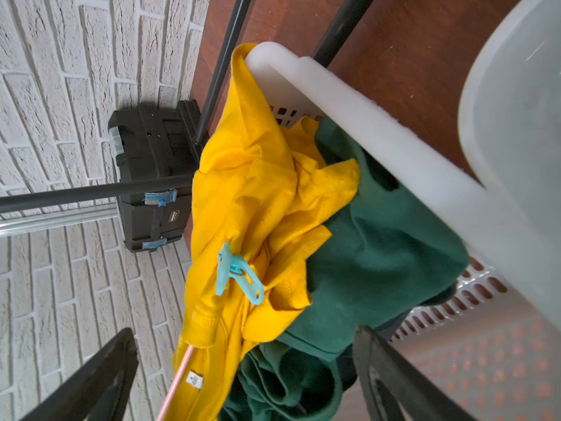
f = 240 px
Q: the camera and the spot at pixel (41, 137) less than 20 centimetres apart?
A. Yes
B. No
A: B.
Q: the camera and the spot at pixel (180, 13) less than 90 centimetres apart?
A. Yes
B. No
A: A.
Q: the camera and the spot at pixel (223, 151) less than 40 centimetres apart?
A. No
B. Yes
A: B.
